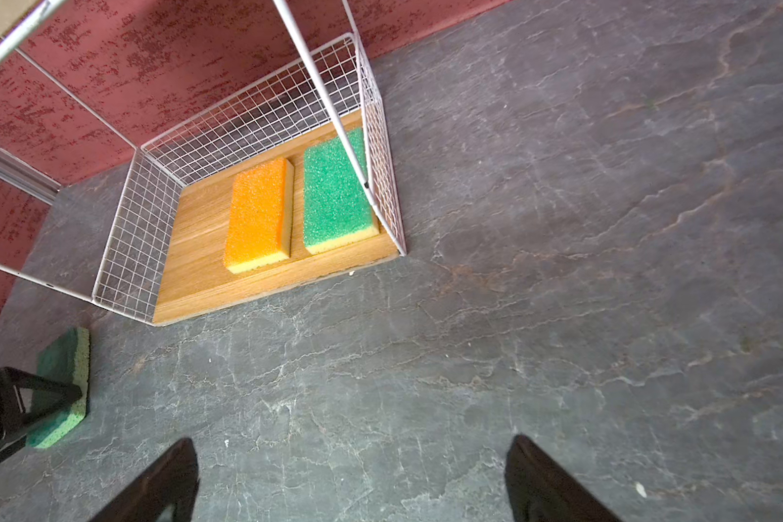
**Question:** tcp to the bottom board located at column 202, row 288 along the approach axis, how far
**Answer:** 25.9 cm

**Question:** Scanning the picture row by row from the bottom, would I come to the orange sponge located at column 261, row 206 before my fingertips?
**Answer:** no

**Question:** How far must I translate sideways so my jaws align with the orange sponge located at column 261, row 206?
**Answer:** left 8.6 cm

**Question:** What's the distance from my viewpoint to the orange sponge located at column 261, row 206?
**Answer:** 35.1 cm

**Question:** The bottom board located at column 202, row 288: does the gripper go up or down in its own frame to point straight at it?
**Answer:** down

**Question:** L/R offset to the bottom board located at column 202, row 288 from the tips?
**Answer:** left 15.6 cm

